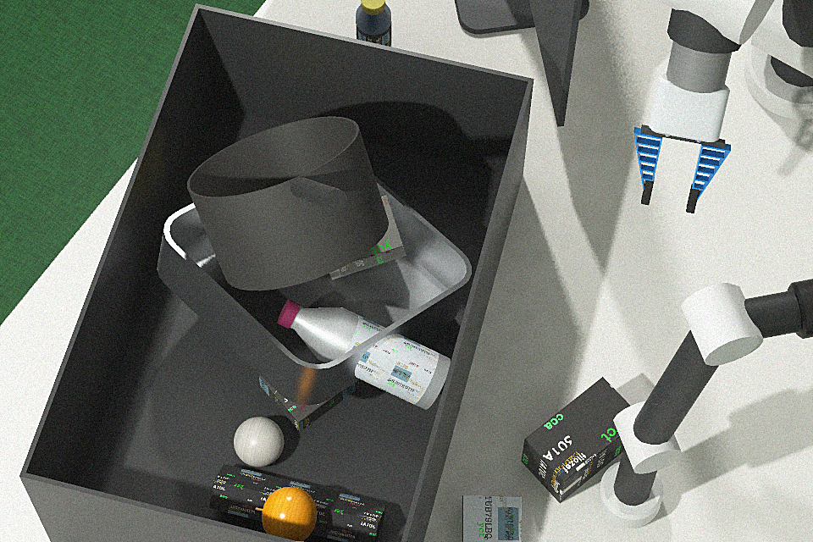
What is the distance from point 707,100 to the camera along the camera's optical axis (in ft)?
6.871

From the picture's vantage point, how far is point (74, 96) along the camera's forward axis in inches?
134.11

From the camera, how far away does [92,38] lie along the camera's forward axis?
3.460 meters

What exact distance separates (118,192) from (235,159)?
227 millimetres

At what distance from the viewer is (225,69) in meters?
2.386

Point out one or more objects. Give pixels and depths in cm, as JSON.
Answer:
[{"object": "box", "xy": [330, 505], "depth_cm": 218.7}, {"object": "ball", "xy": [258, 441], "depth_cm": 221.4}]

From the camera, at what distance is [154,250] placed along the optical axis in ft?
7.681

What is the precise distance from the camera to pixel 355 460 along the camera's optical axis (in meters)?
2.263

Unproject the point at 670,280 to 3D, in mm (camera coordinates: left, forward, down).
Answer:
(-316, 2370, 12)

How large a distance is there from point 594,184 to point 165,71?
3.987 feet

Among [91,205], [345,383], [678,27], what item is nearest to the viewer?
[678,27]

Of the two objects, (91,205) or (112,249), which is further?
(91,205)

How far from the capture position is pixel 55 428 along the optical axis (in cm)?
209.5

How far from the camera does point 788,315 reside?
76.94 inches

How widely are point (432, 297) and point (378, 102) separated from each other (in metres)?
0.245

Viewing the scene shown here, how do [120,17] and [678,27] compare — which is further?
[120,17]

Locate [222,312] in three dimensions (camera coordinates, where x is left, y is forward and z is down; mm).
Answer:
(203, 2182, 46)

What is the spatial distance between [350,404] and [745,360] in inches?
18.37
